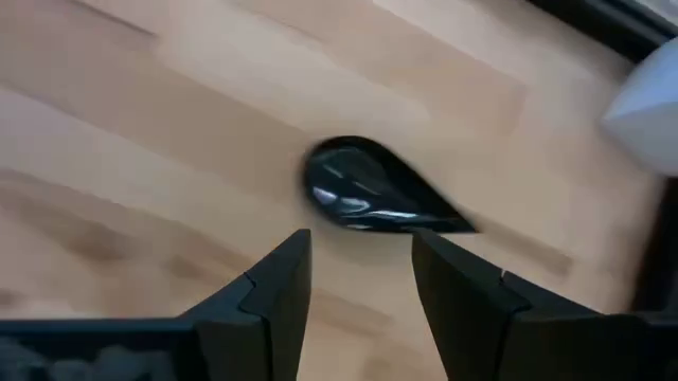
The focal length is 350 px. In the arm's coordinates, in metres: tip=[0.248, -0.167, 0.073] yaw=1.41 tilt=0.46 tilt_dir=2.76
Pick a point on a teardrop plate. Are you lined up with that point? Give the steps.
Teardrop plate: at (370, 198)
Spot straight below the gripper: (340, 234)
Error right in the picture ≈ 0.014 m
Error up in the picture ≈ 0.020 m
Picture right, in the arm's axes = (cos(yaw), sin(yaw)) = (cos(1.41), sin(1.41)) = (0.160, 0.987)
Picture up, in the arm's axes = (-sin(yaw), cos(yaw)) = (-0.987, 0.160)
Move = error right × picture right + error up × picture up = 0.014 × (0.160, 0.987) + 0.020 × (-0.987, 0.160) = (-0.018, 0.017) m
Goal = tip + move = (0.248, -0.167) + (-0.018, 0.017) = (0.230, -0.150) m
Distance to move = √((-0.018)² + 0.017²) = 0.025 m
Lined up (within 0.02 m)? 0.025 ≥ 0.02, so no
